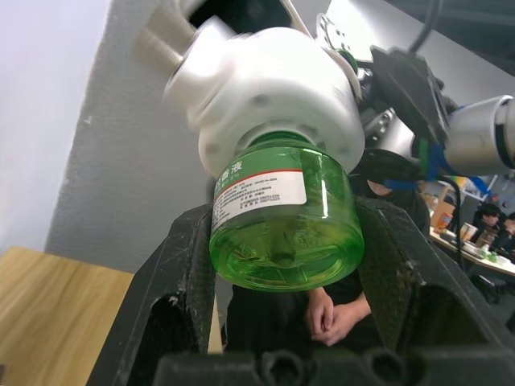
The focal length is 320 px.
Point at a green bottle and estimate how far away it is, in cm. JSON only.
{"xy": [284, 215], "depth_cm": 7.4}
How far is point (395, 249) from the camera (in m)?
0.069
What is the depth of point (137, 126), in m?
0.619
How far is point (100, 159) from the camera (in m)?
0.623
